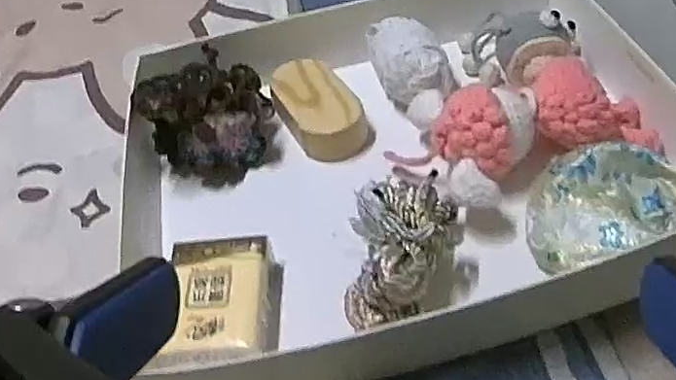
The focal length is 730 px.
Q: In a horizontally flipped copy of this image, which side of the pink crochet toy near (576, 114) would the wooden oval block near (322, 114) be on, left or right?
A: Right.
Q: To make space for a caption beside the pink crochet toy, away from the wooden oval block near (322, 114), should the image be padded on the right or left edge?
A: Right.
